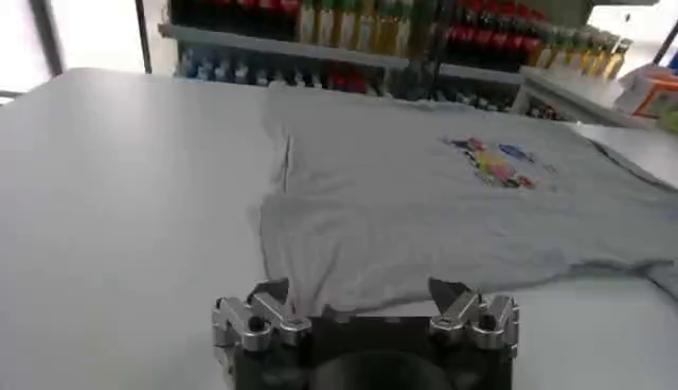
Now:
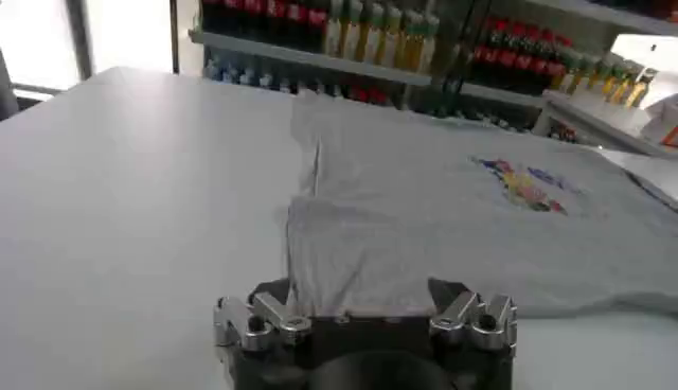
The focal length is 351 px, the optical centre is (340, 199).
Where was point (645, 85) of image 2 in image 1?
[621, 56]
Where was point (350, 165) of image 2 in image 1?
[318, 155]
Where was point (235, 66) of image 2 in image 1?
[210, 59]
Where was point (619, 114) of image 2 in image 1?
[595, 87]
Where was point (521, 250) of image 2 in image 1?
[487, 229]
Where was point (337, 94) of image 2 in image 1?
[315, 83]
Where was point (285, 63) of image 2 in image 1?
[260, 53]
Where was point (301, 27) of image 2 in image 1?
[273, 15]
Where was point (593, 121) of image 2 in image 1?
[569, 95]
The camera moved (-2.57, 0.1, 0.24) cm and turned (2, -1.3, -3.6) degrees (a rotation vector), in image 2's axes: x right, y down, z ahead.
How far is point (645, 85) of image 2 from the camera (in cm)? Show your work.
Same point in image 1: (621, 56)
Lens distortion: small
Corrected for the turn = (621, 56) rotated by (-2, 1.3, 3.6) degrees = (639, 86)
Disparity in x = 639 - 645 = -6 px, too small to triangulate
Depth ≈ 146.9 cm
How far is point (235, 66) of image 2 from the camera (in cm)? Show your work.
Same point in image 1: (210, 59)
Lens distortion: small
Corrected for the turn = (210, 59) rotated by (-2, 1.3, 3.6) degrees = (229, 67)
Disparity in x = 229 - 235 = -6 px, too small to triangulate
Depth ≈ 142.4 cm
